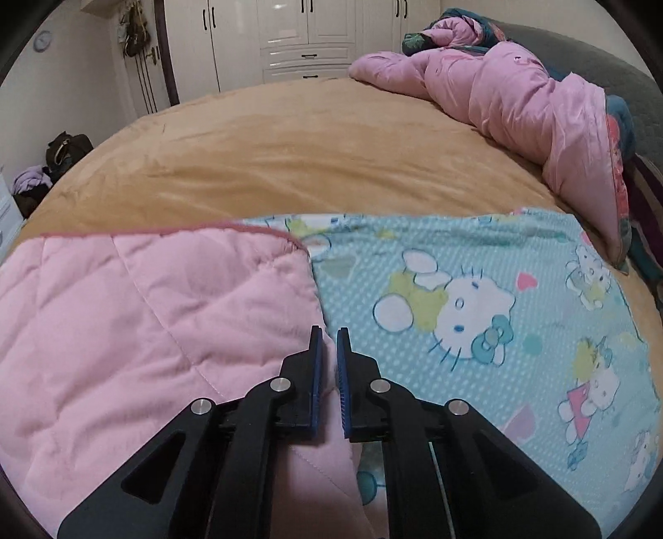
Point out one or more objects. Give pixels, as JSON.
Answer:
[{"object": "grey headboard", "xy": [601, 54]}, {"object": "crumpled pink duvet", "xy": [518, 95]}]

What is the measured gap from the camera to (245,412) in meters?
0.059

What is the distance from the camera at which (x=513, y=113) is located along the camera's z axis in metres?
0.327

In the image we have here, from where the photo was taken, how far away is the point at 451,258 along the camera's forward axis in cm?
20.8

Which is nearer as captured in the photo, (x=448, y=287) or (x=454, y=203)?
(x=448, y=287)

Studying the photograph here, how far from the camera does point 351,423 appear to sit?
0.195ft

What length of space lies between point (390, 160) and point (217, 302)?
0.316 meters

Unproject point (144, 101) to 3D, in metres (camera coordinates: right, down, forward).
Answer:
(-2.048, -1.890, 1.741)

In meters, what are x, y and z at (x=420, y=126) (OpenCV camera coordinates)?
(0.203, -0.327, 0.477)

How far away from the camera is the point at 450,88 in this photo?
0.516 m

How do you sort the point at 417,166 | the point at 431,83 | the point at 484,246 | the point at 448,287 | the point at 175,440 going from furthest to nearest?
the point at 431,83, the point at 417,166, the point at 484,246, the point at 448,287, the point at 175,440

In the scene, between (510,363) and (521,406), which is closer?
(521,406)

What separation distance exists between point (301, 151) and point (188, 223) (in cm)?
20.8

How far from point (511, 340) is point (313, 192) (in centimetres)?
24.5

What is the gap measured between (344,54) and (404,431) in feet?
7.943

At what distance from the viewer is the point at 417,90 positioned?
0.710 metres

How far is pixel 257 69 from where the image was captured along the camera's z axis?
1.566 meters

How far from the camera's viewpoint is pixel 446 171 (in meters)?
0.322
